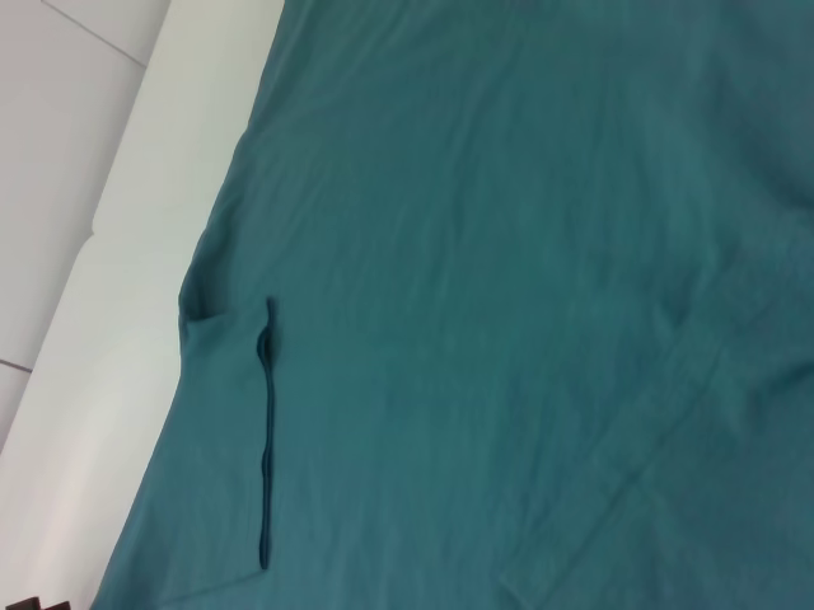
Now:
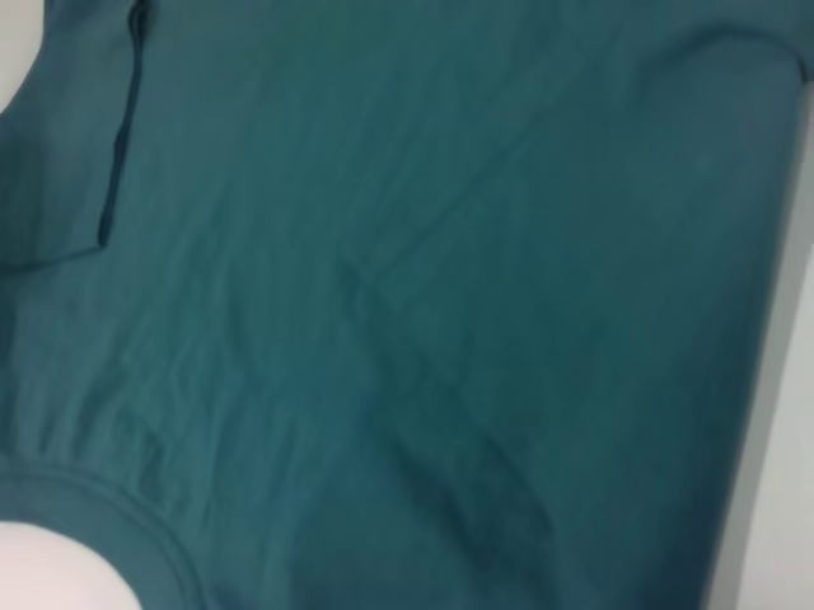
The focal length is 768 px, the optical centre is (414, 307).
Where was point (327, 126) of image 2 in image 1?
[457, 443]
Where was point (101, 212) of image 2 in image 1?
[257, 537]
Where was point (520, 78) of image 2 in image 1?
[634, 393]
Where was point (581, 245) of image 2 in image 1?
[740, 570]
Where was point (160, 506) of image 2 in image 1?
out of view
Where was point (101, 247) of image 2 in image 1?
[263, 570]
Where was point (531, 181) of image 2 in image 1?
[671, 500]
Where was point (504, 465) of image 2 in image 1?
out of view
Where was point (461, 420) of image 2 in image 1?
out of view
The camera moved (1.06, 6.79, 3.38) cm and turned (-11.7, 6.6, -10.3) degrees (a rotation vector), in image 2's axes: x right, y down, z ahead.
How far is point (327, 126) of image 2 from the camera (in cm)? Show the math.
Match in image 1: (457, 443)
Lens distortion: small
Corrected for the turn = (457, 443) rotated by (11.7, -6.6, 10.3) degrees = (358, 283)
Parallax in y = 283 - 126 = 157 px
Pixels from centre = 283 - 307 = -24 px
Depth = (focal length * move down - pixels from centre * move ahead) / parallax = (768 * 6.79 - (-24) * 3.38) / 157 = (5214.72 - (-81.12)) / 157 = 5295.84 / 157 = 33.7 cm
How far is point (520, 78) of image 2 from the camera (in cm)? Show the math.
Match in image 1: (634, 393)
Lens distortion: small
Corrected for the turn = (634, 393) rotated by (11.7, -6.6, 10.3) degrees = (536, 265)
Parallax in y = 265 - 78 = 187 px
Pixels from centre = 265 - 307 = -42 px
Depth = (focal length * move down - pixels from centre * move ahead) / parallax = (768 * 6.79 - (-42) * 3.38) / 187 = (5214.72 - (-141.96)) / 187 = 5356.68 / 187 = 28.6 cm
